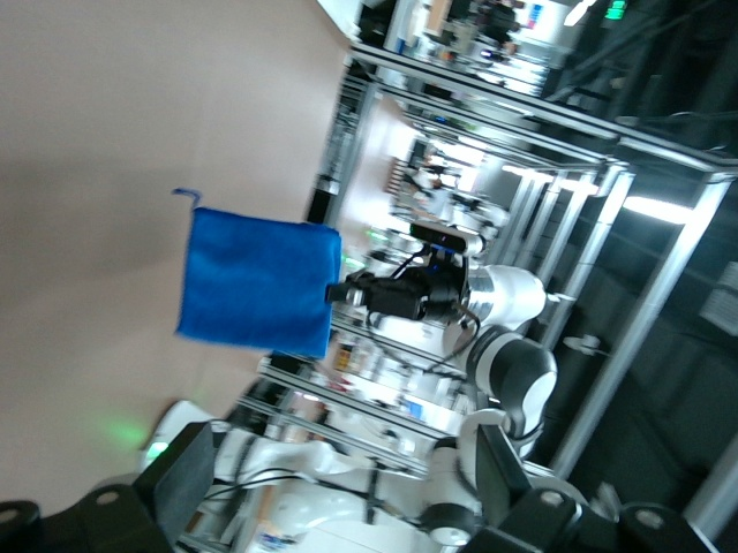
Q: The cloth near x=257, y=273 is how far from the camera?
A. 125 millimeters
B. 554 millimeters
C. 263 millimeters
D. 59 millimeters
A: B
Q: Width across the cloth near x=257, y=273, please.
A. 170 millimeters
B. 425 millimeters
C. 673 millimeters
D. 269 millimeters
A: A
